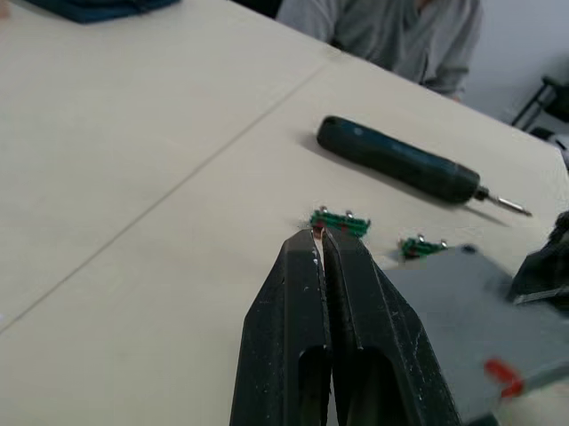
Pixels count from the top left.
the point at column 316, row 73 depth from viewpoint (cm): 55.0
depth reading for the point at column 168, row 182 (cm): 29.2
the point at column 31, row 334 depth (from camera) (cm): 18.5
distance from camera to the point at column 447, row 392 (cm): 5.4
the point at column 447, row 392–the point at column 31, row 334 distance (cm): 21.1
